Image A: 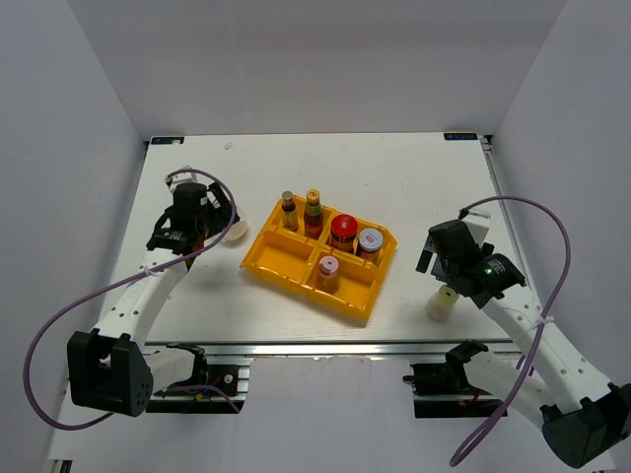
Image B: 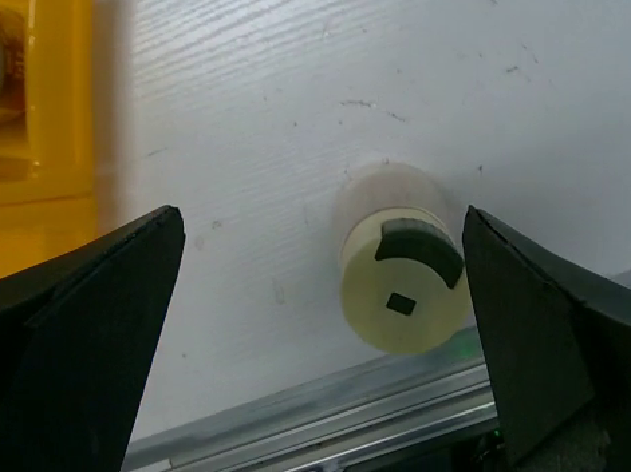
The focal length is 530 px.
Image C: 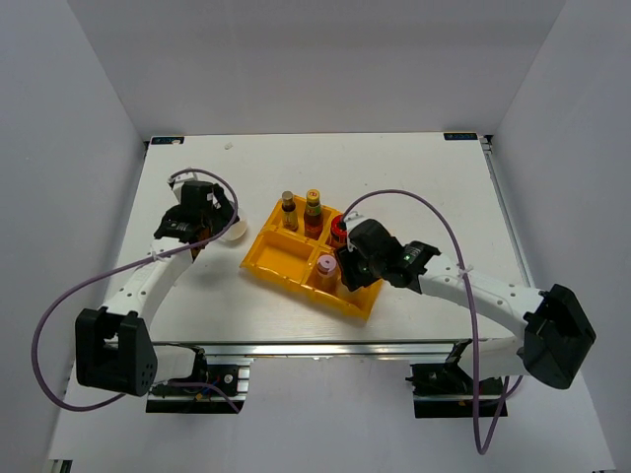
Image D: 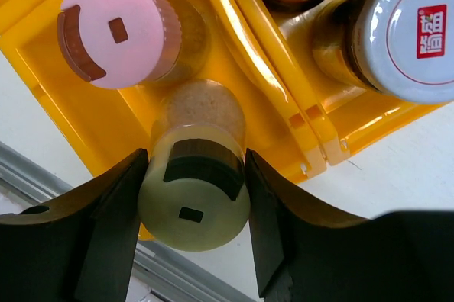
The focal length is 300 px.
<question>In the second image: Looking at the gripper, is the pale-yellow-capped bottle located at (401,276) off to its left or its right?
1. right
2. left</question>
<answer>1. right</answer>
